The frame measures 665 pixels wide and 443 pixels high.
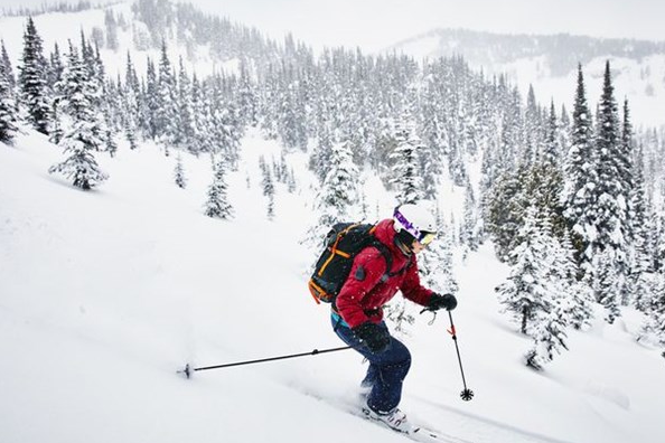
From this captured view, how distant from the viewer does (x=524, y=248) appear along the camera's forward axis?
17.1 metres

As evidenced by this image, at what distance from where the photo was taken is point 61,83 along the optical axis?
24954 millimetres

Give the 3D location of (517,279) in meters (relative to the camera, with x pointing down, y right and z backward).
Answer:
(2.56, 8.26, -17.02)

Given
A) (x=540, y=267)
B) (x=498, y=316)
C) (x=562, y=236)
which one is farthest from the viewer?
(x=562, y=236)

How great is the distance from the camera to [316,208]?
2045 centimetres

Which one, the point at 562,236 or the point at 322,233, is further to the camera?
the point at 562,236

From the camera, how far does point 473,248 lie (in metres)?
51.4

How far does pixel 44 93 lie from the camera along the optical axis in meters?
33.8

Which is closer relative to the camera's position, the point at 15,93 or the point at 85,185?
the point at 85,185

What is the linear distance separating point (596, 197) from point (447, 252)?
1184 cm

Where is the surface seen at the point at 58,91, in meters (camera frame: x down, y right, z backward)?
(-8.81, -18.39, -26.99)

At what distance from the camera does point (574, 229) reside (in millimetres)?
28322

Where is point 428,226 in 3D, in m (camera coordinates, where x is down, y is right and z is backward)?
(0.05, 1.03, -4.12)

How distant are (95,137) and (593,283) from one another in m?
36.2

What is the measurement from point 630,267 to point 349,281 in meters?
43.0

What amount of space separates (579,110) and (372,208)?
48484mm

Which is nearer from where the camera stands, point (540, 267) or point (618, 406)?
point (618, 406)

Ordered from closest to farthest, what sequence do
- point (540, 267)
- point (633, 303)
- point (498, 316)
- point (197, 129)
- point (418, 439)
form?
point (418, 439)
point (540, 267)
point (498, 316)
point (633, 303)
point (197, 129)

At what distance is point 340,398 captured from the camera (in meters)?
5.36

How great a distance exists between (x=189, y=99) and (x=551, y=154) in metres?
68.1

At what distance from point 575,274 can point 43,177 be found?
3113 centimetres

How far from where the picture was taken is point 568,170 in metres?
30.2

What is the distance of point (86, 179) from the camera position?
56.7 feet
